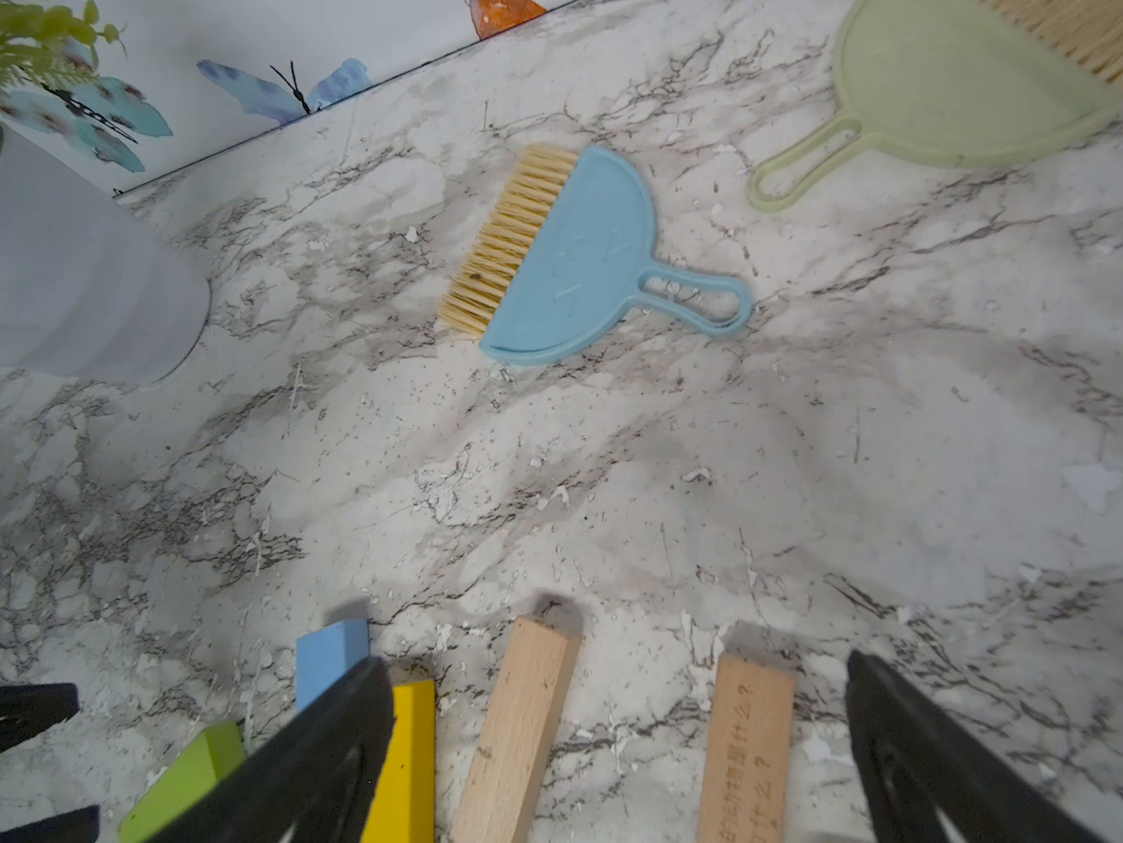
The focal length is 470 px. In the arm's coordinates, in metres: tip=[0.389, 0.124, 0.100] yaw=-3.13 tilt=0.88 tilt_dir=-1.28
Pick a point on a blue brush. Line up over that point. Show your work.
Blue brush: pixel (568, 261)
Where the gripper would land: (688, 654)
Error right in the picture ≈ -0.050 m
Error up in the picture ≈ 0.172 m
Picture right, in the arm's axes = (cos(yaw), sin(yaw)) = (cos(-3.13), sin(-3.13)) = (-1.000, -0.012)
Picture up, in the arm's axes = (-sin(yaw), cos(yaw)) = (0.012, -1.000)
Move = error right * picture right + error up * picture up = -0.050 * (-1.000, -0.012) + 0.172 * (0.012, -1.000) = (0.052, -0.171) m
New position = tip + move = (0.389, 0.124) + (0.052, -0.171) = (0.441, -0.047) m
Distance to move = sqrt(0.052^2 + (-0.171)^2) = 0.179 m
Lined up before moving (within 0.02 m)? 0.179 >= 0.02, so no
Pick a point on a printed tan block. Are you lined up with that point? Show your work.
Printed tan block: pixel (744, 746)
Where the gripper would land: (688, 654)
Error right in the picture ≈ 0.019 m
Error up in the picture ≈ -0.023 m
Picture right, in the arm's axes = (cos(yaw), sin(yaw)) = (cos(-3.13), sin(-3.13)) = (-1.000, -0.012)
Picture up, in the arm's axes = (-sin(yaw), cos(yaw)) = (0.012, -1.000)
Move = error right * picture right + error up * picture up = 0.019 * (-1.000, -0.012) + (-0.023) * (0.012, -1.000) = (-0.019, 0.023) m
New position = tip + move = (0.389, 0.124) + (-0.019, 0.023) = (0.370, 0.147) m
Distance to move = sqrt((-0.019)^2 + 0.023^2) = 0.030 m
Lined up (within 0.02 m)? 0.030 >= 0.02, so no
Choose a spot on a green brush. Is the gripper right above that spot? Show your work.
Green brush: pixel (951, 89)
Where the gripper would land: (688, 654)
Error right in the picture ≈ 0.127 m
Error up in the picture ≈ 0.209 m
Picture right, in the arm's axes = (cos(yaw), sin(yaw)) = (cos(-3.13), sin(-3.13)) = (-1.000, -0.012)
Picture up, in the arm's axes = (-sin(yaw), cos(yaw)) = (0.012, -1.000)
Move = error right * picture right + error up * picture up = 0.127 * (-1.000, -0.012) + 0.209 * (0.012, -1.000) = (-0.124, -0.211) m
New position = tip + move = (0.389, 0.124) + (-0.124, -0.211) = (0.265, -0.087) m
Distance to move = sqrt((-0.124)^2 + (-0.211)^2) = 0.245 m
Lined up (within 0.02 m)? 0.245 >= 0.02, so no
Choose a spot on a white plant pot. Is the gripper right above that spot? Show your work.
White plant pot: pixel (52, 268)
Where the gripper would land: (688, 654)
Error right in the picture ≈ -0.319 m
Error up in the picture ≈ 0.174 m
Picture right, in the arm's axes = (cos(yaw), sin(yaw)) = (cos(-3.13), sin(-3.13)) = (-1.000, -0.012)
Picture up, in the arm's axes = (-sin(yaw), cos(yaw)) = (0.012, -1.000)
Move = error right * picture right + error up * picture up = -0.319 * (-1.000, -0.012) + 0.174 * (0.012, -1.000) = (0.321, -0.170) m
New position = tip + move = (0.389, 0.124) + (0.321, -0.170) = (0.710, -0.046) m
Distance to move = sqrt(0.321^2 + (-0.170)^2) = 0.363 m
Lined up (within 0.02 m)? 0.363 >= 0.02, so no
